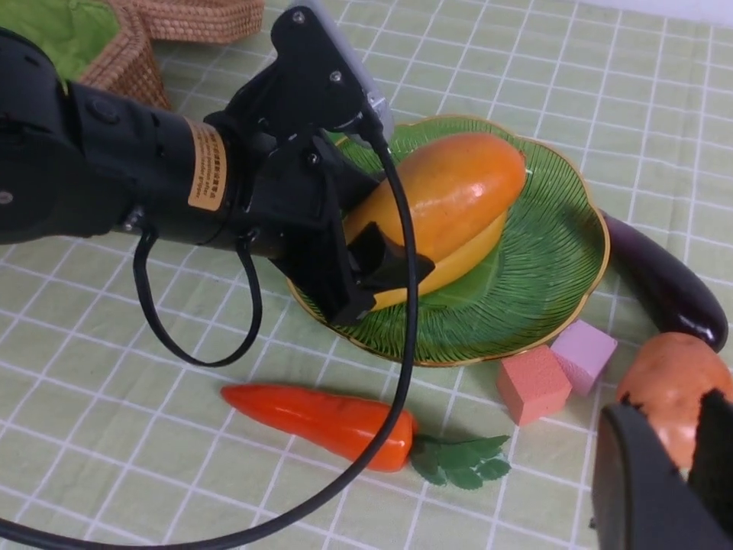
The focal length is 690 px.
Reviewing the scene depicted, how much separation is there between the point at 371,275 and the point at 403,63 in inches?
17.10

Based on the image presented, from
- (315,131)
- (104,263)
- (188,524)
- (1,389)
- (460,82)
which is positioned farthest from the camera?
(460,82)

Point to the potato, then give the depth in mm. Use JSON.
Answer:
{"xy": [666, 375], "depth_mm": 422}

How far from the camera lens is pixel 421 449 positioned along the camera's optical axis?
0.431 metres

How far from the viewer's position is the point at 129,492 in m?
0.458

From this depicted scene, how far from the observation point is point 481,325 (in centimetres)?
51.9

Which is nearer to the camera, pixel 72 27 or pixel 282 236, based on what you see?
pixel 282 236

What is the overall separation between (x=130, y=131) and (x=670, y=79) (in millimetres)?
580

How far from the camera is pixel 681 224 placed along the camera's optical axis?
22.53 inches

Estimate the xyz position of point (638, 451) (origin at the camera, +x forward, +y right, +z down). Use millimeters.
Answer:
(92, 37, 24)

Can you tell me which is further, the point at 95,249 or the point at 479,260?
the point at 95,249

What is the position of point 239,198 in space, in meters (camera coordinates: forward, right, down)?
(0.323, -0.058, -0.035)

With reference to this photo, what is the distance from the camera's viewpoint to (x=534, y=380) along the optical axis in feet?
1.478

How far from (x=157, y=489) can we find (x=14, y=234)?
237mm

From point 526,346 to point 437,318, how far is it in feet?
0.271

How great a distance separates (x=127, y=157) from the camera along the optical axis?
288 millimetres

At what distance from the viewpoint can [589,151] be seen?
0.631 metres

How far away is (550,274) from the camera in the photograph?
540 millimetres
